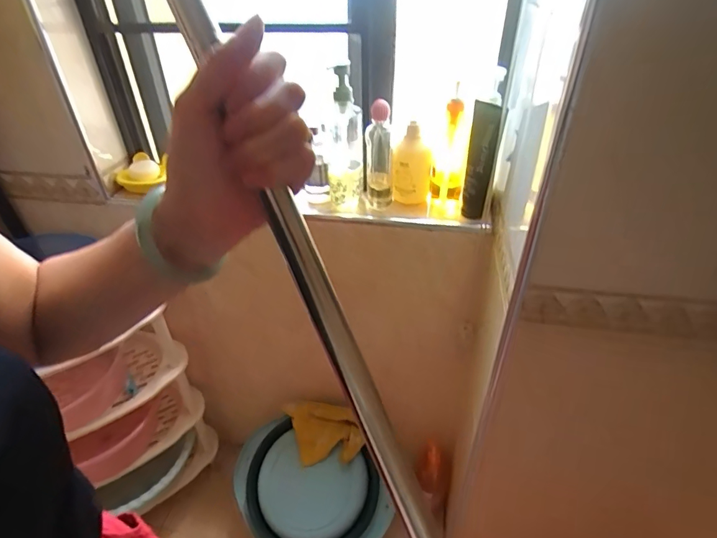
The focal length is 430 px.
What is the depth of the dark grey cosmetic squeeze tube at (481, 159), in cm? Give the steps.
Edges: (489, 102), (472, 219)
True size ≈ 21.4 cm
Size in pixels = √((489 - 472)² + (219 - 102)²) = 118 px
Distance = focal length · true size / size in pixels = 430 · 21.4 / 118 = 78.0 cm
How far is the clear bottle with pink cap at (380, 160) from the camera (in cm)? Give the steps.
Edges: (377, 98), (380, 209)
True size ≈ 21.6 cm
Size in pixels = √((380 - 377)² + (209 - 98)²) = 111 px
Distance = focal length · true size / size in pixels = 430 · 21.6 / 111 = 83.7 cm
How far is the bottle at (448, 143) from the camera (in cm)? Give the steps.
Edges: (456, 82), (450, 215)
True size ≈ 25.5 cm
Size in pixels = √((456 - 450)² + (215 - 82)²) = 133 px
Distance = focal length · true size / size in pixels = 430 · 25.5 / 133 = 82.4 cm
